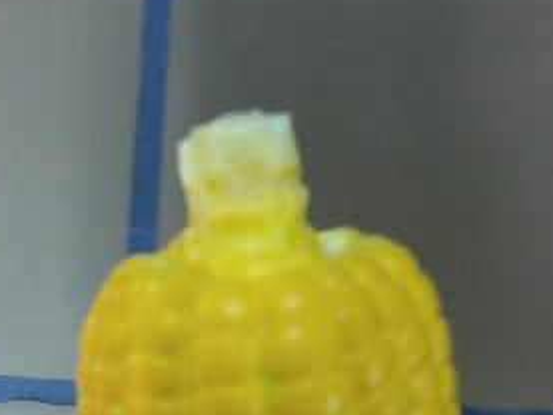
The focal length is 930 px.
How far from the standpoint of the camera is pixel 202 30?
1.068 feet

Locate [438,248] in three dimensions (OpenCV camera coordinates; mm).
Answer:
(57, 15, 337)

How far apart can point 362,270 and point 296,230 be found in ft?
0.035

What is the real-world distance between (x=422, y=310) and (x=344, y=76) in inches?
8.27

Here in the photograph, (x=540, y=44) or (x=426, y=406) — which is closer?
(x=426, y=406)

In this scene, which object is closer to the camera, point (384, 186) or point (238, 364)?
point (238, 364)

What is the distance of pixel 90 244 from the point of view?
0.329 metres

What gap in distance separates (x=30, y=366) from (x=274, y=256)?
23.3cm

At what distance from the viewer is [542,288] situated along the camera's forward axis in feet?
1.116

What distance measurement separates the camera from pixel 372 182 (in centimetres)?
33.3

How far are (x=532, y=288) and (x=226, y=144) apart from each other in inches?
9.49

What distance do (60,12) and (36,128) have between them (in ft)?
0.132

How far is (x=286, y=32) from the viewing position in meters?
0.327

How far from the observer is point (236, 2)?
325 mm

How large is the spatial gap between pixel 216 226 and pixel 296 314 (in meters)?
0.016

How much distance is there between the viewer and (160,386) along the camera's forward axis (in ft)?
0.383

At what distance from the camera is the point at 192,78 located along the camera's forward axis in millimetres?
327

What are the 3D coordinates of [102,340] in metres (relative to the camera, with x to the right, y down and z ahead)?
(-0.023, 0.018, 0.122)

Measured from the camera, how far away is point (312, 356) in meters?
0.117

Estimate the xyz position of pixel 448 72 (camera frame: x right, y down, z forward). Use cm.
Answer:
(5.9, -4.6, 33.2)

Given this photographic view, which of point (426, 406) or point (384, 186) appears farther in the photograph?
point (384, 186)
